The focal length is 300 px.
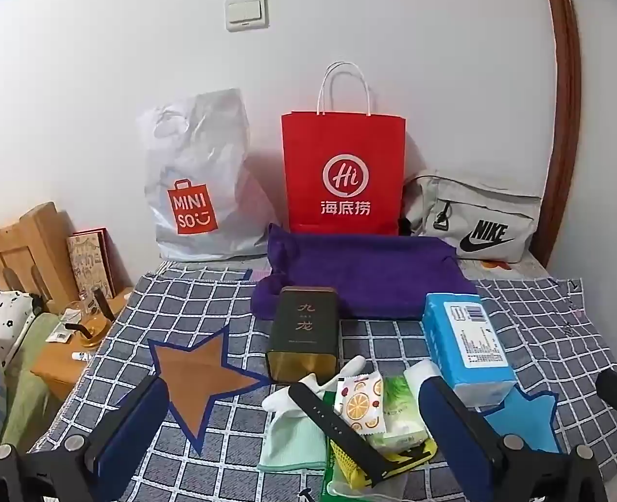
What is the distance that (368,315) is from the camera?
425 mm

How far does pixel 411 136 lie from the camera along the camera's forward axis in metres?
0.624

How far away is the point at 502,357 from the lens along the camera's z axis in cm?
29.0

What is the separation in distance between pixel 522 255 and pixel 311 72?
63.8cm

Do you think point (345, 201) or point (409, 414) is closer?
point (409, 414)

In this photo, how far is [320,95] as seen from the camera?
1.927ft

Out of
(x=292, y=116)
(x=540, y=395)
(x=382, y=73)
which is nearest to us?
(x=540, y=395)

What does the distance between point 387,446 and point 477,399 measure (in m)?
0.149

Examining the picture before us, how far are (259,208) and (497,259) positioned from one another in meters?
0.532

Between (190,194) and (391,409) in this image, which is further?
(190,194)

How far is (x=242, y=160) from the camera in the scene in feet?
1.599

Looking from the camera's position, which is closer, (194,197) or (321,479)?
(321,479)

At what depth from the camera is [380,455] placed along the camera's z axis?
21.1 cm

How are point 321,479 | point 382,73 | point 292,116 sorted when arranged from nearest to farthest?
point 321,479
point 292,116
point 382,73

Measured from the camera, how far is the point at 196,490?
0.681ft

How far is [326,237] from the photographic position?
0.601m

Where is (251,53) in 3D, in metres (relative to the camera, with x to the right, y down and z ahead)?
(-0.115, -0.436, 0.539)

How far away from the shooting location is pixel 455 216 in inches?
22.37

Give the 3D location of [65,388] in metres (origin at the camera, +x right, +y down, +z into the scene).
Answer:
(-0.613, 0.320, 0.504)

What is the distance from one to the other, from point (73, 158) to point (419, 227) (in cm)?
93.2

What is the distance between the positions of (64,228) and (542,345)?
4.026ft

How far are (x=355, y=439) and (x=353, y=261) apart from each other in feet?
1.233

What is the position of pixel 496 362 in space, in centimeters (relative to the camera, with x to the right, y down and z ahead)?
(22.5, 12.2, 28.3)
